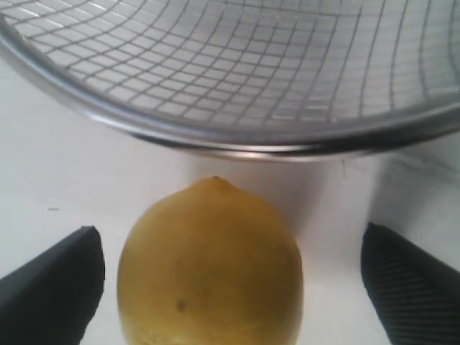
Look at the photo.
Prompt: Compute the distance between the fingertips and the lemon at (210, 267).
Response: 30 millimeters

